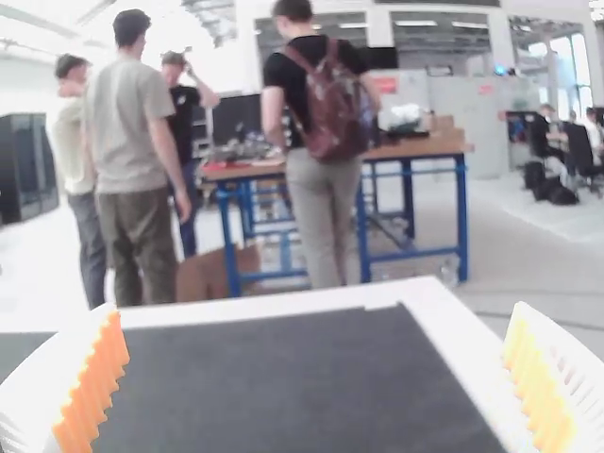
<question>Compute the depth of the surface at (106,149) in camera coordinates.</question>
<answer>2240 mm</answer>
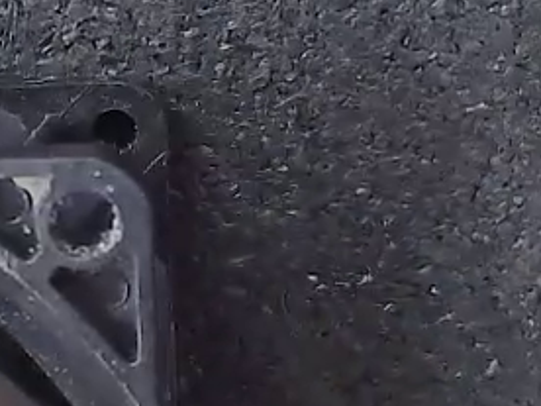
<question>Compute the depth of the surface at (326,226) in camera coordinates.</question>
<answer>106 mm</answer>
